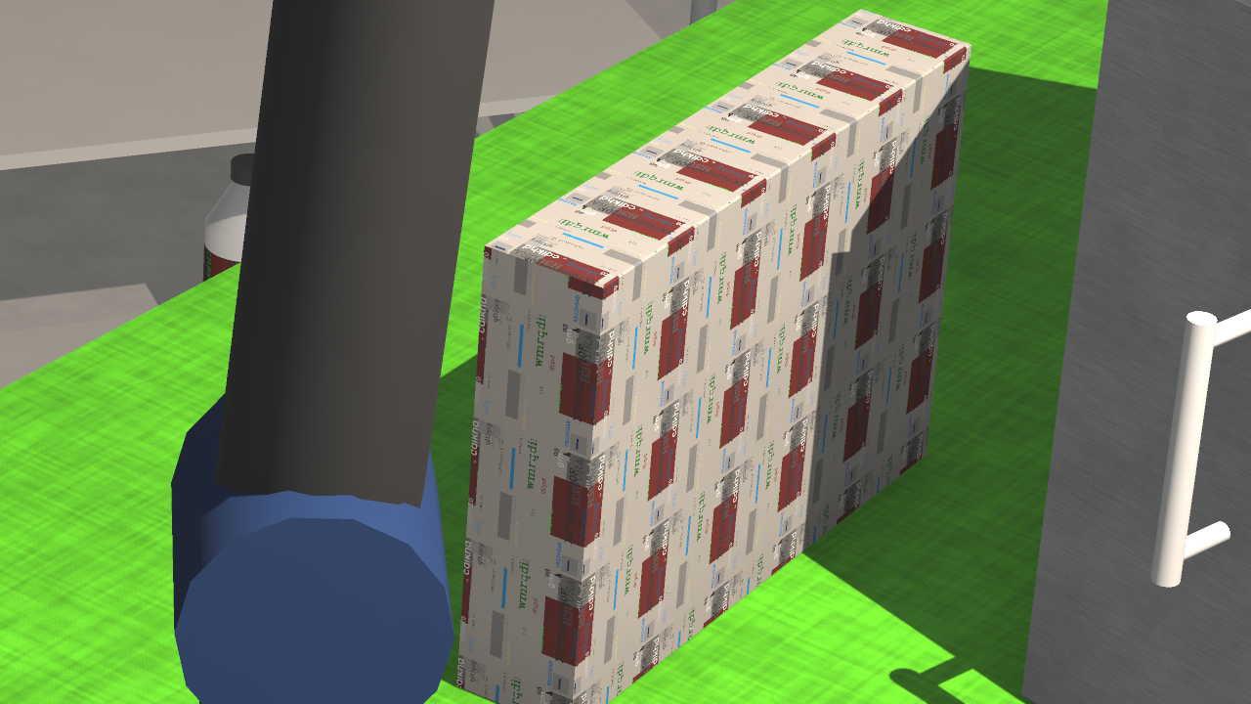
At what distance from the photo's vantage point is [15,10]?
3721 millimetres

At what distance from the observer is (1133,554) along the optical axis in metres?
1.905

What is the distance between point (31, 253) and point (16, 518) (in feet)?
6.730

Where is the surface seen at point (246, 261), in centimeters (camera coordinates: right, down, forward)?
(-12.4, -3.0, 165.1)

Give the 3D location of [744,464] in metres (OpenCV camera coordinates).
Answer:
(0.047, 0.045, 1.990)

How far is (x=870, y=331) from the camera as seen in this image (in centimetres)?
205.4

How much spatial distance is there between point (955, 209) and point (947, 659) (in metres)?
0.403

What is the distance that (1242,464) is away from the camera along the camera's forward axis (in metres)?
1.849

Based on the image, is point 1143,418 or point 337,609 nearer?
point 337,609

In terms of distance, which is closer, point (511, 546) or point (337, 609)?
point (337, 609)

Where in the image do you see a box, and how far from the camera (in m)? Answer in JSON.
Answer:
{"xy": [707, 361], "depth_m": 1.933}

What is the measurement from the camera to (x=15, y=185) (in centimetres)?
418.4

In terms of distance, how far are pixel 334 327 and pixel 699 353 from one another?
31.5 cm

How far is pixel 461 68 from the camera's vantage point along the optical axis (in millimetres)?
1605

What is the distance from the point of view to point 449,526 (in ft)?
6.770

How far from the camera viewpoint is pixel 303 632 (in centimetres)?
167.1

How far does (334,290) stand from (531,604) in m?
0.317

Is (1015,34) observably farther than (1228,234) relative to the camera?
Yes
